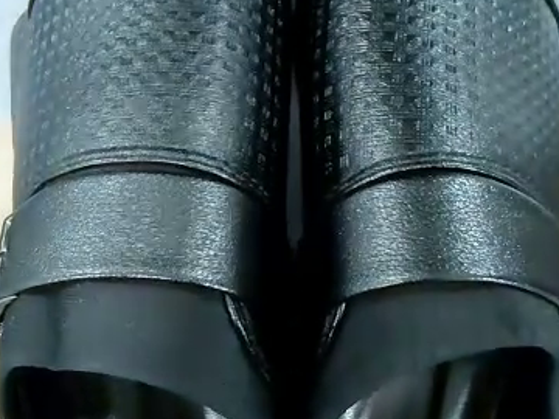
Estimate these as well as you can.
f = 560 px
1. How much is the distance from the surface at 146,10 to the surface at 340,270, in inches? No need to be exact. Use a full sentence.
In the real scene, the surface at 146,10 and the surface at 340,270 are separated by 3 in, point to point.
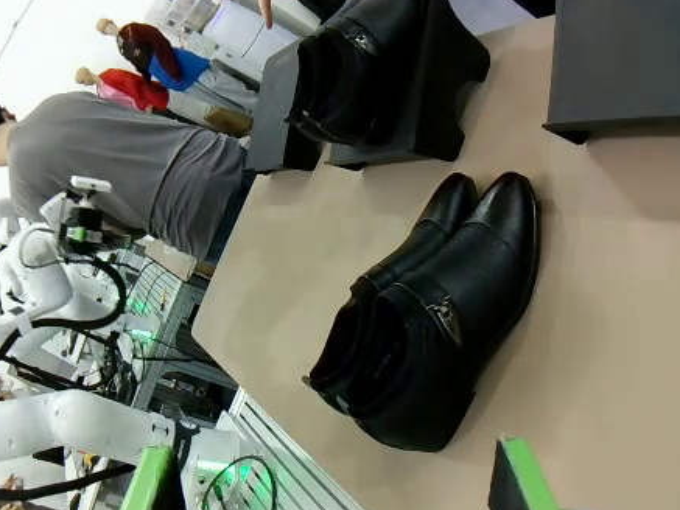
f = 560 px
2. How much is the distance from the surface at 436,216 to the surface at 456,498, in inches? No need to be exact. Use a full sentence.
In the real scene, the surface at 436,216 and the surface at 456,498 are separated by 11 in, point to point.
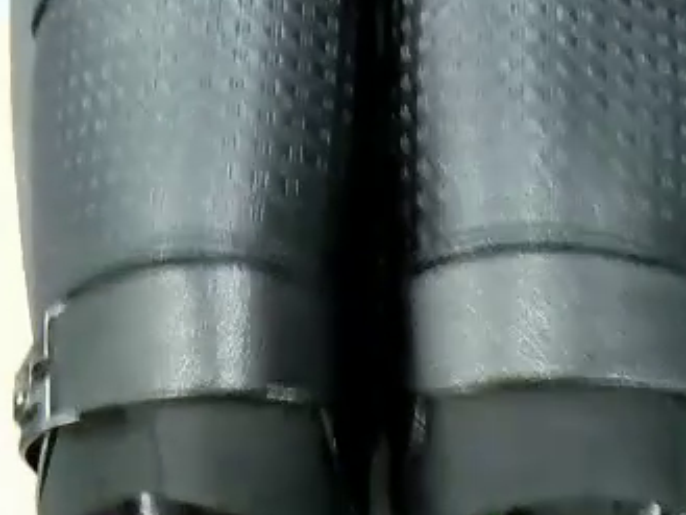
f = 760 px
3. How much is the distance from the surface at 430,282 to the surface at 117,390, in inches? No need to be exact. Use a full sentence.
In the real scene, the surface at 430,282 and the surface at 117,390 are separated by 2 in, point to point.
